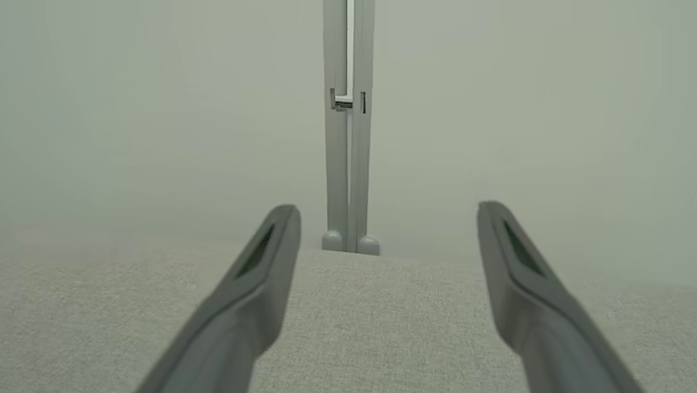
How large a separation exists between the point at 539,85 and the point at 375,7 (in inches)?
10.87

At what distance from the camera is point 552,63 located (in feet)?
2.116

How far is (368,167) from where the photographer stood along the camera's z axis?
772 millimetres

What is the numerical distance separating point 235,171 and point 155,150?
161mm

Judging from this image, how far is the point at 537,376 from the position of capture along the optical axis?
7.4 centimetres

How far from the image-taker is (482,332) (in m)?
0.381

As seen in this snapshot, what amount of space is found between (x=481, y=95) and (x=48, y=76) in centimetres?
78.6

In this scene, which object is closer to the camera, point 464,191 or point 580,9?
point 580,9

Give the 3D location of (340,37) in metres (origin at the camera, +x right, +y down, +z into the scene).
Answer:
(-0.012, -0.254, 0.709)

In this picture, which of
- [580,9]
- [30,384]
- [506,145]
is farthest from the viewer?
[506,145]

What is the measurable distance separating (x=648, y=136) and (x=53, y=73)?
1.031 meters

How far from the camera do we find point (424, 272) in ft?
1.564

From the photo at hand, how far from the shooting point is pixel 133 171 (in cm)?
88.5

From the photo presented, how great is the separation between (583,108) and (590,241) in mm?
227

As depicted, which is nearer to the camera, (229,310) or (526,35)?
(229,310)

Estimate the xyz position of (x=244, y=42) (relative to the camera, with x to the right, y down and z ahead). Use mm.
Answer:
(-171, -256, 743)

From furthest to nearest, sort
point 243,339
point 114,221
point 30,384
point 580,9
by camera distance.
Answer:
point 114,221
point 580,9
point 30,384
point 243,339

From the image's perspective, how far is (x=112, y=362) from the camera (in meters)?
0.346

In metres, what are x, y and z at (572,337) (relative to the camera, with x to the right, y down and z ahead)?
(0.037, 0.023, 0.071)

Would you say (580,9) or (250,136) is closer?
(580,9)

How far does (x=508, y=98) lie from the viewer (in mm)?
678

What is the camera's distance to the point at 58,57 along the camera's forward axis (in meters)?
0.825

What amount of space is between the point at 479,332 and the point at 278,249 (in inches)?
12.88
